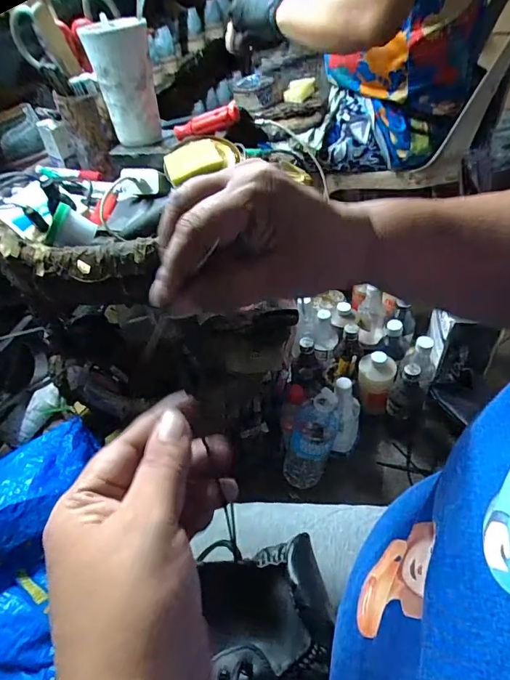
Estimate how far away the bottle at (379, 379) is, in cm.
90.1
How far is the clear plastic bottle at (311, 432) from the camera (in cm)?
78.6
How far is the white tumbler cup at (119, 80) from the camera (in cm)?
58.6
